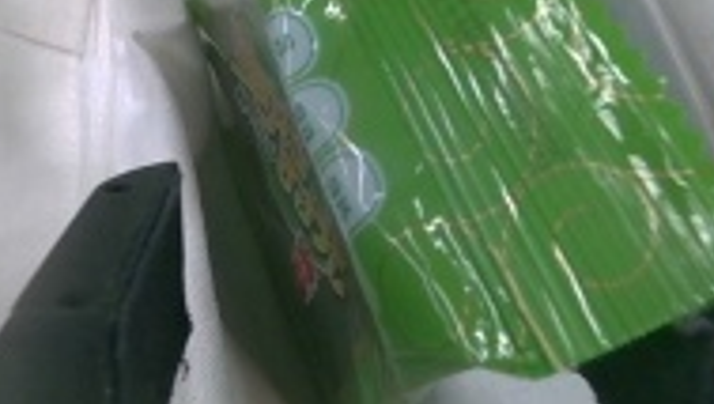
Question: what is distance of the pack at x=447, y=103 to the camera
Measure in centimeters. Use a full sentence.
Answer: The z-distance from the camera to the pack at x=447, y=103 is 7.6cm.

Question: Calculate the distance from the surface at x=474, y=194 to the pack at x=447, y=103. Measure in centimeters. Use a full sentence.
Answer: From the surface at x=474, y=194 to the pack at x=447, y=103 it is 0.9cm.

Question: please estimate depth for the surface at x=568, y=285
Measure in centimeters. Use a full sentence.
Answer: The surface at x=568, y=285 has a depth from the camera of 7.1cm.

Question: i need the depth for the surface at x=568, y=281
Measure in centimeters. Use a full sentence.
Answer: The camera's distance to the surface at x=568, y=281 comes out to 7.1cm.

Question: How far from the camera would you say the surface at x=595, y=175 is in centimeters? Tell me briefly.
Answer: Measured from the camera, the surface at x=595, y=175 is 7.2cm away.

Question: Depth of the surface at x=659, y=62 minus depth of the surface at x=489, y=9 in centimeters? Use a full sentence.
Answer: Along the optical axis, the surface at x=659, y=62 lies beyond the surface at x=489, y=9 by 10.6cm.

Question: For this image, determine the depth of the surface at x=474, y=194. Measure in centimeters. Use a full sentence.
Answer: In camera coordinates, the surface at x=474, y=194 has a depth of 7.4cm.

